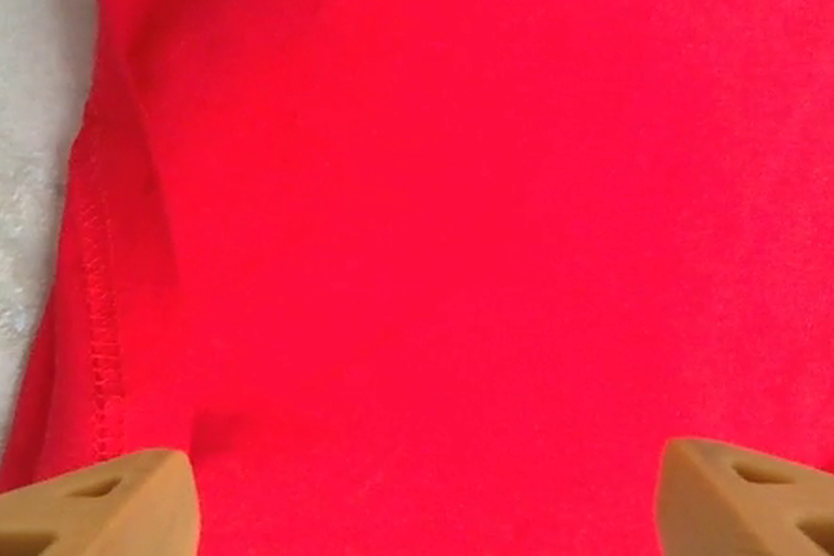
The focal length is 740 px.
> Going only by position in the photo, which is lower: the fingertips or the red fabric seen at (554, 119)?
the fingertips
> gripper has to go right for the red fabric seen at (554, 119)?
yep
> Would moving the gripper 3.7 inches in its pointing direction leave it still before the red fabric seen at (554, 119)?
yep
